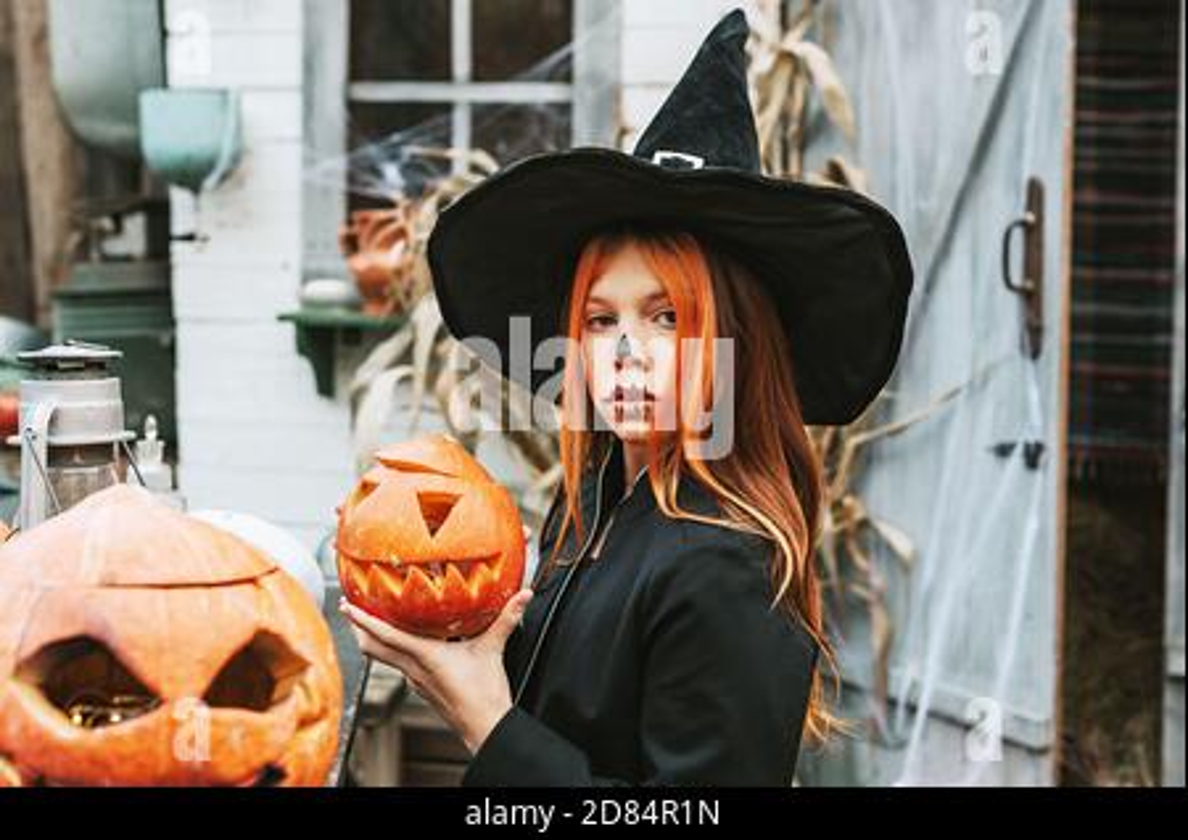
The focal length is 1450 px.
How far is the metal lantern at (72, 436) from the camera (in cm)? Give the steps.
Edge pixels: (67, 341), (67, 509)
Real span ~ 16.9 cm
Span in the image = 509 - 341 = 168 px
Distance = focal length * real span / span in the image = 1450 * 16.9 / 168 = 145.9 cm
